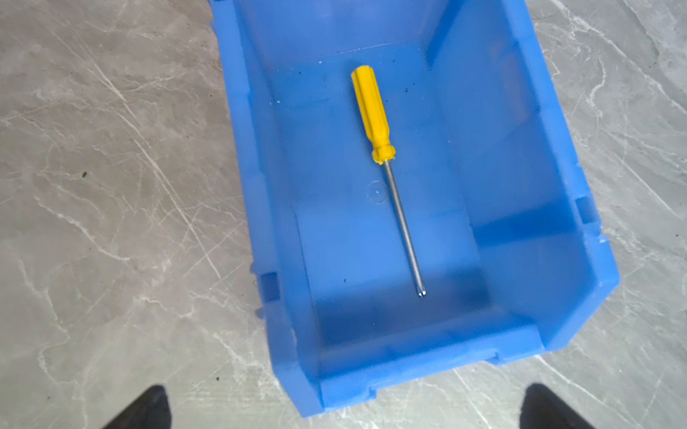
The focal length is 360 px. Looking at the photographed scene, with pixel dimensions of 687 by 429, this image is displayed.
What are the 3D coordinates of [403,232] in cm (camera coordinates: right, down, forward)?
(4.5, 1.2, 26.8)

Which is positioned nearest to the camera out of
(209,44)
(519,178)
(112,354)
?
(519,178)

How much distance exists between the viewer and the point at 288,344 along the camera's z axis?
0.496ft

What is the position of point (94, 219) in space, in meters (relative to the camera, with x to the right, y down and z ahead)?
(-0.181, 0.003, 0.270)

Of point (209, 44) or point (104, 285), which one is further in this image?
point (209, 44)

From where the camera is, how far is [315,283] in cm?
26.5

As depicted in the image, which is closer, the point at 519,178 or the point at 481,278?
the point at 519,178

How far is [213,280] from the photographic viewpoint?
10.42 inches

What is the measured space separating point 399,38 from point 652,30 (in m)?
0.228

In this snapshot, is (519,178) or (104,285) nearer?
(519,178)

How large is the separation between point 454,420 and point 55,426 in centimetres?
26.6

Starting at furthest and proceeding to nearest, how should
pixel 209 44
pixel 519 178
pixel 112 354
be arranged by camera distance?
pixel 209 44 → pixel 112 354 → pixel 519 178

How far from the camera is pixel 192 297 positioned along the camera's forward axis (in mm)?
263

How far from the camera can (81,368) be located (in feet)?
0.836

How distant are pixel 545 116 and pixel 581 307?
88 millimetres

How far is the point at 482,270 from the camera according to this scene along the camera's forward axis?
0.267 m

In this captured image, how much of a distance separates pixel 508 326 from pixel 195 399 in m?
0.209

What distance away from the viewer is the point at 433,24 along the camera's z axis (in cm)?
26.1

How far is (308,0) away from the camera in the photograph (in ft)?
0.736

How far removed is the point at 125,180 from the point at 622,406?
1.284 feet

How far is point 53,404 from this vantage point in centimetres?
25.1

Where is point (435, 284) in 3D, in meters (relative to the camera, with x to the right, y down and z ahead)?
(0.067, 0.047, 0.266)

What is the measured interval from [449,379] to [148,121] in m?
0.286
